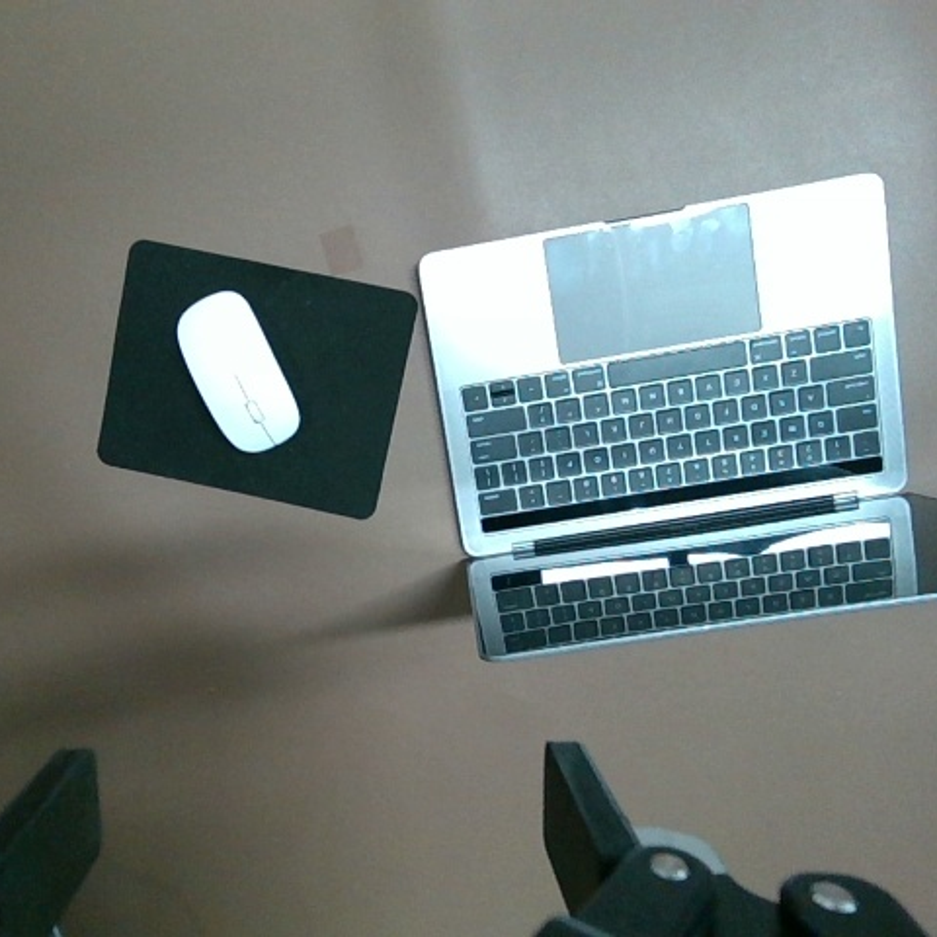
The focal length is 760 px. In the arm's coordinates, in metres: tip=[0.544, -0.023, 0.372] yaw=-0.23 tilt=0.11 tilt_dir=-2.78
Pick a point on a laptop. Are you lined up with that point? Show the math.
Laptop: at (682, 391)
Spot straight below the gripper: (405, 486)
Gap right in the picture ≈ 0.187 m
Gap up in the picture ≈ 0.063 m
Picture right, in the arm's axes = (cos(yaw), sin(yaw)) = (cos(-0.23), sin(-0.23)) = (0.974, -0.228)
Picture up, in the arm's axes = (-sin(yaw), cos(yaw)) = (0.228, 0.974)
Move = gap right × picture right + gap up × picture up = 0.187 × (0.974, -0.228) + 0.063 × (0.228, 0.974) = (0.197, 0.019) m
Goal = tip + move = (0.544, -0.023) + (0.197, 0.019) = (0.741, -0.004) m
Distance to move = √(0.197² + 0.019²) = 0.198 m
Lined up (within 0.02 m)? 0.198 ≥ 0.02, so no
